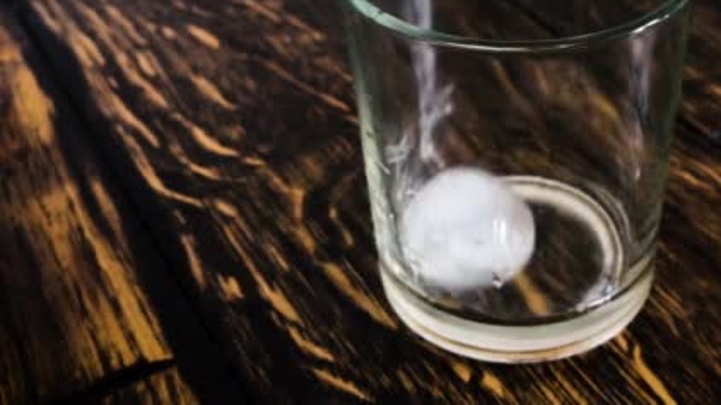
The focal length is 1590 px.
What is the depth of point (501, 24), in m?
0.49
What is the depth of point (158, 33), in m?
0.51
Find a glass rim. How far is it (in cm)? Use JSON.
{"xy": [513, 45], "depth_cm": 33.4}
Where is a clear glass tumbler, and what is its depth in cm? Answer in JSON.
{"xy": [518, 111], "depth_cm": 39.8}
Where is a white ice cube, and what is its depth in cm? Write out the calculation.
Pixel: (467, 231)
Opposite edges: (400, 224), (533, 236)
Size in the image = √((533 - 400)² + (236 - 224)²) = 134 px
Real size ≈ 3.4 cm
Distance from the camera = focal length · real size / size in the image = 1590 · 3.4 / 134 = 40.3 cm
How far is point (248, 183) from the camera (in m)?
0.43
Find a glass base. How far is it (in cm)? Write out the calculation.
Pixel: (521, 334)
Opposite edges: (409, 327), (631, 320)
Size in the image = √((631 - 409)² + (327 - 320)²) = 222 px
Real size ≈ 5.2 cm
Distance from the camera = focal length · real size / size in the image = 1590 · 5.2 / 222 = 37.2 cm
